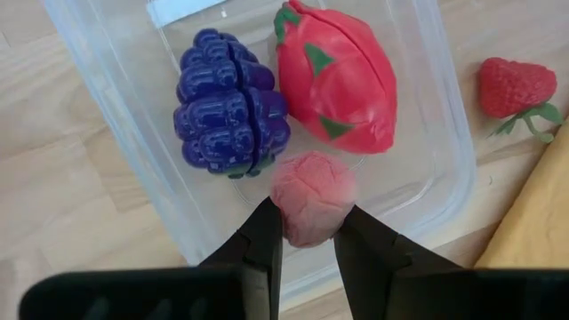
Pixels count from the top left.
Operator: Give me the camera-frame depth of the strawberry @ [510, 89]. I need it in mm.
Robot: Approximately 148 mm.
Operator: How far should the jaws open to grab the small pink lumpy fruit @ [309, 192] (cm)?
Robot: Around 2.5 cm across.
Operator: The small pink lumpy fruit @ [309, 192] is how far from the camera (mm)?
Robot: It's 86 mm away.
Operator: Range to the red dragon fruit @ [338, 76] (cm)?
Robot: Looks like 10.8 cm.
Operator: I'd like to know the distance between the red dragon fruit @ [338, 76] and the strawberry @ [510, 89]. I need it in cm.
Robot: I'd say 10.6 cm.
